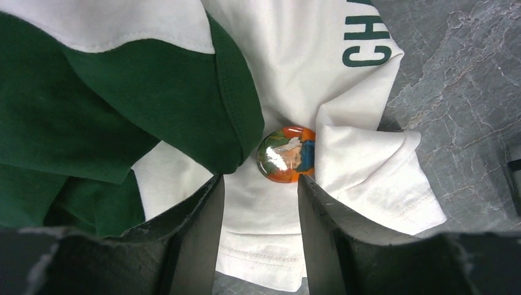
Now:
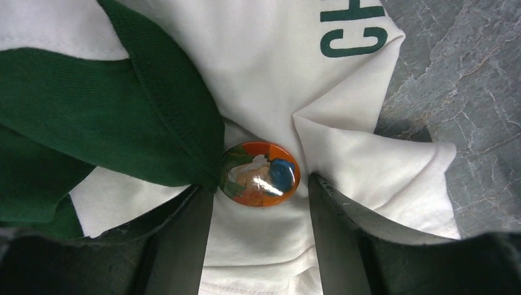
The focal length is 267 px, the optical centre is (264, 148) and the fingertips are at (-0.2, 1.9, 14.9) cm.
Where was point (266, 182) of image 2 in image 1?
[297, 160]
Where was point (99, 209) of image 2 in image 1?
[157, 179]
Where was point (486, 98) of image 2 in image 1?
[464, 104]
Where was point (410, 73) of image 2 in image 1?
[407, 81]
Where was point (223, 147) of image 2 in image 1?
[263, 134]
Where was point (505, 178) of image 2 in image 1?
[481, 169]
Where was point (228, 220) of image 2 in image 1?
[265, 196]
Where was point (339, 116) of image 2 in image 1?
[350, 112]
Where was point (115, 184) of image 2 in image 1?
[172, 159]
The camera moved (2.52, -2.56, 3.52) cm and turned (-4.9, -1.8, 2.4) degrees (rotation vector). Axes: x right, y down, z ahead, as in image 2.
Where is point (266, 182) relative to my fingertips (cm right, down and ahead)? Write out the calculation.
Match in image 1: (297, 160)
Lens distortion: small
Corrected for the turn = (297, 160) rotated by (4.9, 1.8, -2.4) degrees = (306, 136)
Disparity in y = 136 - 182 = -46 px
Pixels from centre = 136 - 148 = -12 px
Depth = (focal length * move down - pixels from centre * move ahead) / disparity = (267 * (-2.56) - (-12) * 3.52) / (-46) = (-683.52 - (-42.24)) / (-46) = -641.28 / (-46) = 13.9 cm
Right of the camera = (x - centre x) * depth / focal length = (266 - 264) * 13.9 / 267 = 0.1 cm
Down from the camera = (y - centre y) * depth / focal length = (182 - 148) * 13.9 / 267 = 1.8 cm
Offset = (right, down, depth) - fingertips = (0.1, 1.8, 13.9) - (-0.2, 1.9, 14.9) = (0.3, -0.1, -1.0) cm
Between the fingers? yes
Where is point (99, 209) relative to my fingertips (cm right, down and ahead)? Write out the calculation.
Match in image 1: (157, 179)
Lens distortion: small
Corrected for the turn = (157, 179) rotated by (4.9, 1.8, -2.4) degrees = (168, 160)
Disparity in x = 168 - 99 = 69 px
Pixels from centre = 168 - 264 = -96 px
Depth = (focal length * move right - pixels from centre * move ahead) / disparity = (267 * 2.52 - (-96) * 3.52) / 69 = (672.84 - (-337.92)) / 69 = 1010.76 / 69 = 14.6 cm
Right of the camera = (x - centre x) * depth / focal length = (99 - 264) * 14.6 / 267 = -9.0 cm
Down from the camera = (y - centre y) * depth / focal length = (209 - 148) * 14.6 / 267 = 3.3 cm
Offset = (right, down, depth) - fingertips = (-9.0, 3.3, 14.6) - (-0.2, 1.9, 14.9) = (-8.8, 1.4, -0.3) cm
Between the fingers? no
